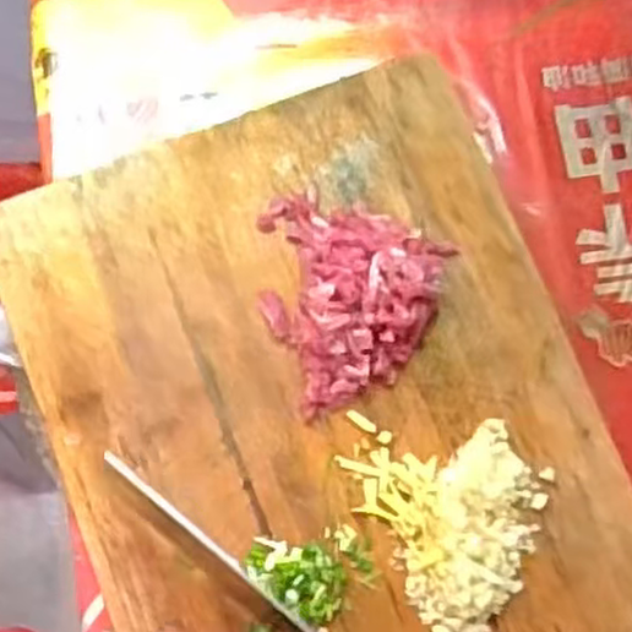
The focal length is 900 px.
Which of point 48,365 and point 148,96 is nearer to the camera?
point 48,365

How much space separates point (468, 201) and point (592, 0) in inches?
6.31

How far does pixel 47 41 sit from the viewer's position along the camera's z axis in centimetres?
58.0

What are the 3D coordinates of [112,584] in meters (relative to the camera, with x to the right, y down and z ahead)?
(-0.113, 0.149, 0.479)

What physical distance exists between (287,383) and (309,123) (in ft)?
0.523

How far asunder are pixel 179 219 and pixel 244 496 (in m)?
0.168

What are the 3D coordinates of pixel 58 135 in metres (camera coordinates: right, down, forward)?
(-0.159, -0.110, 0.557)

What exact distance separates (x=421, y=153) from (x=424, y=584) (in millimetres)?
251

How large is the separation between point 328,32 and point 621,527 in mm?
348

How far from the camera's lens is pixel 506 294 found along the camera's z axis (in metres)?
0.537

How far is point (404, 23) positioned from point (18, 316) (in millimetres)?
304

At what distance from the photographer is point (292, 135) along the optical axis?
1.816 ft

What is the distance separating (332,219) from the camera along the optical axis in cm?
53.6

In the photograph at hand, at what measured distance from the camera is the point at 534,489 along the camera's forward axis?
506mm

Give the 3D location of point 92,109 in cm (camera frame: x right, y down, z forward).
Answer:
(-13.9, -12.6, 56.4)

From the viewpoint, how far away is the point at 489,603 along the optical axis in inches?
18.82

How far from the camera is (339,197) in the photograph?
1.785ft

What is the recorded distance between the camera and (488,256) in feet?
1.779

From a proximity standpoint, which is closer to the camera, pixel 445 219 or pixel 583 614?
pixel 583 614

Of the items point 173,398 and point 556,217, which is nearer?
point 173,398

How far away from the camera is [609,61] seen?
60.2 cm
